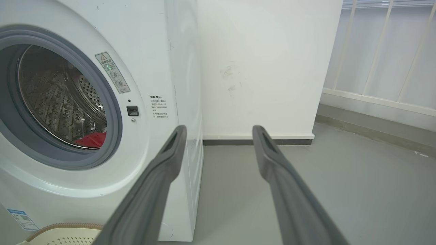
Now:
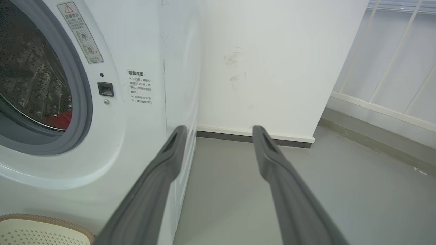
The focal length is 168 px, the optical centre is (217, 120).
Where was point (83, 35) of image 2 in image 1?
[115, 74]
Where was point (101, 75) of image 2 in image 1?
[129, 100]
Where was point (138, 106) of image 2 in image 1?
[158, 120]
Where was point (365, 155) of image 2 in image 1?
[365, 145]
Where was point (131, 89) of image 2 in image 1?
[152, 108]
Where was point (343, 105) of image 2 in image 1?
[339, 100]
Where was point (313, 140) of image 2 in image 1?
[313, 136]
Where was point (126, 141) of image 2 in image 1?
[150, 148]
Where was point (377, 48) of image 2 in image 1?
[362, 44]
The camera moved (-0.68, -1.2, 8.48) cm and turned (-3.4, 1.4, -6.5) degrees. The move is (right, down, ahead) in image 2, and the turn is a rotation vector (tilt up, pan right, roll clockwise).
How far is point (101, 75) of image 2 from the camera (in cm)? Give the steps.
Match in image 1: (129, 100)
Lens distortion: small
Without the rotation = (129, 100) rotated by (3.4, -1.4, 6.5) degrees = (126, 79)
Parallax in x = 126 − 101 = 25 px
Pixels from centre = 126 − 217 = -91 px
Depth = (focal length × move right − pixels from centre × move ahead) / parallax = (168 × (-0.68) − (-91) × 8.48) / 25 = (-114.24 − (-771.68)) / 25 = 657.44 / 25 = 26.3 cm
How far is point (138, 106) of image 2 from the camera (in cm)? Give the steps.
Match in image 1: (158, 120)
Lens distortion: small
Without the rotation = (158, 120) rotated by (3.4, -1.4, 6.5) degrees = (154, 103)
Parallax in x = 154 − 138 = 16 px
Pixels from centre = 154 − 217 = -63 px
Depth = (focal length × move right − pixels from centre × move ahead) / parallax = (168 × (-0.68) − (-63) × 8.48) / 16 = (-114.24 − (-534.24)) / 16 = 420 / 16 = 26.2 cm
